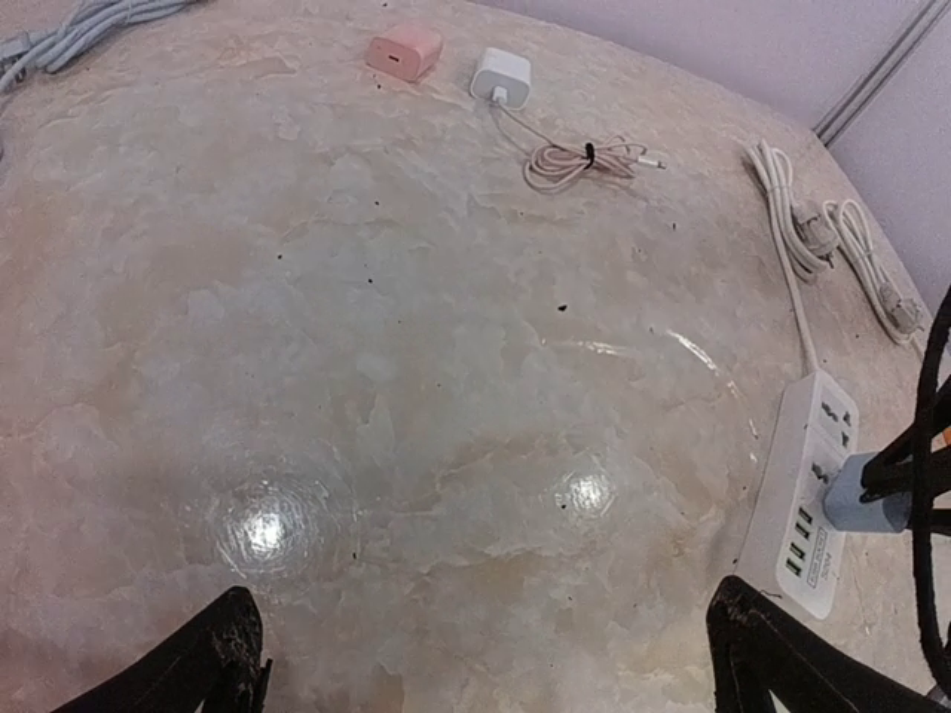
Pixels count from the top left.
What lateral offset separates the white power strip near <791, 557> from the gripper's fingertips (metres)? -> 0.150 m right.
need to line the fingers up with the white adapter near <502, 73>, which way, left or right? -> Right.
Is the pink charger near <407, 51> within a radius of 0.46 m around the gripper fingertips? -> Yep.
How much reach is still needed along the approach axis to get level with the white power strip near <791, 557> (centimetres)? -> 8.2 cm.
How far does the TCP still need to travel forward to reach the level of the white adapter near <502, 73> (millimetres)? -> 330 mm.
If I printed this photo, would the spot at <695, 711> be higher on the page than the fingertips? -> Nope.
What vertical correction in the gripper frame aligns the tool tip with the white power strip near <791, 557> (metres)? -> 0.091 m down.
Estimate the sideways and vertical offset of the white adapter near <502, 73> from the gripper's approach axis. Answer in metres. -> 0.019 m right, 0.121 m up.
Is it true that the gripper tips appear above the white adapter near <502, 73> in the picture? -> Nope.
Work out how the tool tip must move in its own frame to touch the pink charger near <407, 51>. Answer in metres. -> 0.048 m left, 0.137 m up, 0.321 m forward.
